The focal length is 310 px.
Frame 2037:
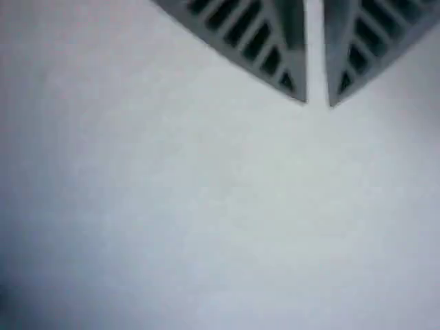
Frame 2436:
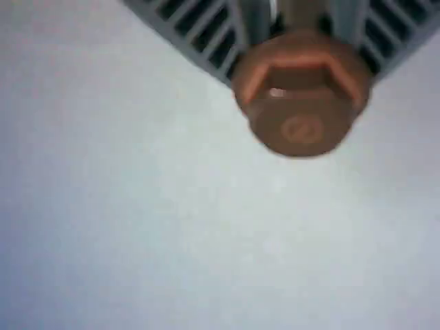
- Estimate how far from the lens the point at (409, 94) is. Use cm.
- about 15.3 cm
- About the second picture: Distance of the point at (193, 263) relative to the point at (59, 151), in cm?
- about 9.8 cm
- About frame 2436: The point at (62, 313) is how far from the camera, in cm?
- about 19.3 cm
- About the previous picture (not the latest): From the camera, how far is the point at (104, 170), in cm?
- about 18.4 cm
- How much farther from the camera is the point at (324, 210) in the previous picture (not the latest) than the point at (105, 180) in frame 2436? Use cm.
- 3.0 cm
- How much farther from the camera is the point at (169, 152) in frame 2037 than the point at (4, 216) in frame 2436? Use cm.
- 3.7 cm
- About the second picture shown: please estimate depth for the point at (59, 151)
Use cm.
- about 14.5 cm
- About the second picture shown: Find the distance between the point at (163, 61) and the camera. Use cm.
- about 13.1 cm
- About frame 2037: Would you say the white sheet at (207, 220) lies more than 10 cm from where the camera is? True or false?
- true
